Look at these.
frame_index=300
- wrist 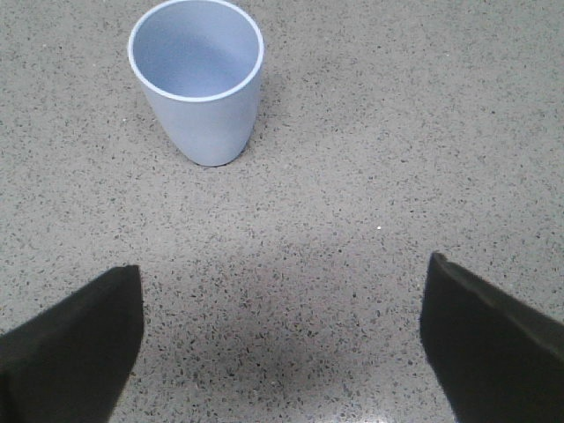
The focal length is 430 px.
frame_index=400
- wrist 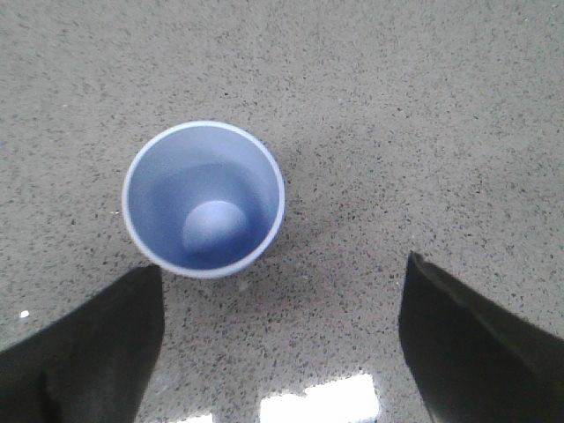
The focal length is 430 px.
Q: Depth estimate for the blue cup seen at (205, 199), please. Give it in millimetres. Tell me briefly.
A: Maybe 311 mm.
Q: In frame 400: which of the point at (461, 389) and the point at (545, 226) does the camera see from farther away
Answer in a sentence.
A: My answer is the point at (545, 226).
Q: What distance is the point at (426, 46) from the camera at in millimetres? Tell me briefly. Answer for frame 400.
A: 375 mm or so.
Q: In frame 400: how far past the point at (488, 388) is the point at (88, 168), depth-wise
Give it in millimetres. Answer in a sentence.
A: My estimate is 241 mm.
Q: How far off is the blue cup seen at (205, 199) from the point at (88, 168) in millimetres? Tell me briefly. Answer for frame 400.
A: Roughly 89 mm.
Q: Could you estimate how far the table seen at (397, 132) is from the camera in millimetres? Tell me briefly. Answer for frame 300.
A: Approximately 362 mm.
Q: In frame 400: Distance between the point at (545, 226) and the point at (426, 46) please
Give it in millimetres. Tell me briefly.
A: 175 mm or so.
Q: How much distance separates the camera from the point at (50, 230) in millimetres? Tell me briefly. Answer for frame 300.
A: 311 mm from the camera.
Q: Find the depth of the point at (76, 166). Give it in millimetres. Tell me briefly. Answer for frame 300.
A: Estimated at 333 mm.
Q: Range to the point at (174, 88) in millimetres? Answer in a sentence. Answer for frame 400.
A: That's 341 mm.
